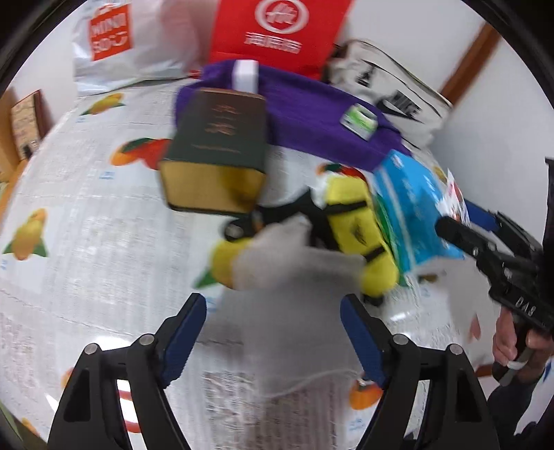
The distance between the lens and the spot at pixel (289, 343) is 150 mm.
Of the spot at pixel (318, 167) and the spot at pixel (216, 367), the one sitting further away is the spot at pixel (318, 167).
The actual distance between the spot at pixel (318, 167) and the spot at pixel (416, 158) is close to 326 mm.
